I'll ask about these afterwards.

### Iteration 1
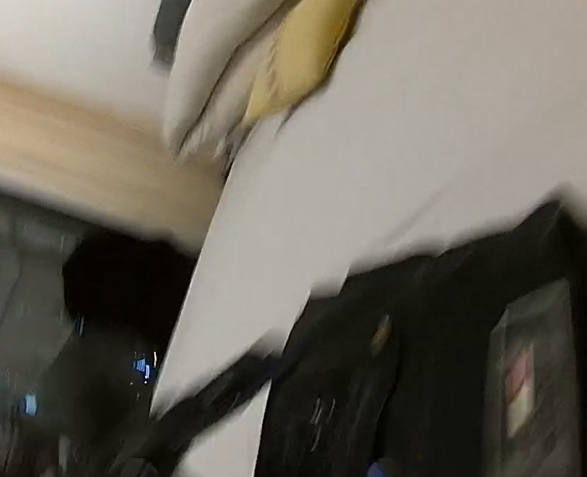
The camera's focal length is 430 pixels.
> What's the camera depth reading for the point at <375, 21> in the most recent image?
72.5 centimeters

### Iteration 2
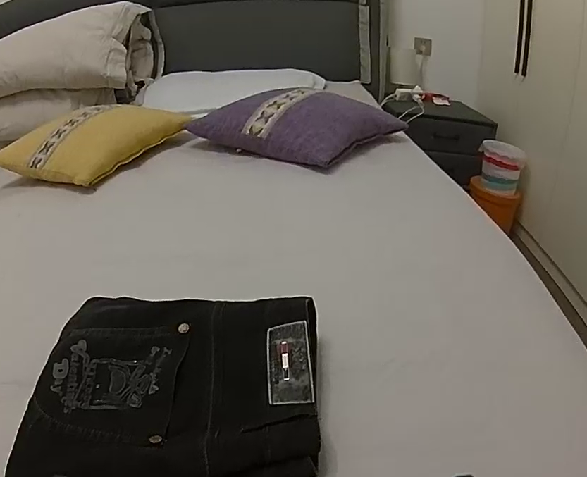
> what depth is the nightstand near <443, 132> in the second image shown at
192.2 centimeters
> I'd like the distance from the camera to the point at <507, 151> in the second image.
180.6 centimeters
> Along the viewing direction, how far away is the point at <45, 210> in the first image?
239.0 centimeters
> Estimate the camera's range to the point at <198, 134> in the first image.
173.5 centimeters
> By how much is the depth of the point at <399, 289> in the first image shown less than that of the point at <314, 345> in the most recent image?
14.1 centimeters
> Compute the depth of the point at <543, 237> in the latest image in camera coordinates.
175.0 centimeters
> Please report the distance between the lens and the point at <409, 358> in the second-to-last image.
20.2 centimeters
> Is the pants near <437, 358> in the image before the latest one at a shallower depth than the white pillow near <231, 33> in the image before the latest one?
yep
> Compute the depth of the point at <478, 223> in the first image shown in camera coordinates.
25.9 centimeters
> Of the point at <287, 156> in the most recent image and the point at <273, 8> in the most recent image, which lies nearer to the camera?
the point at <287, 156> in the most recent image
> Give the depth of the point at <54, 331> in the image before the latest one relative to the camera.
223.8 centimeters
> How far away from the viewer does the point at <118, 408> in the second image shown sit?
31.5 centimeters
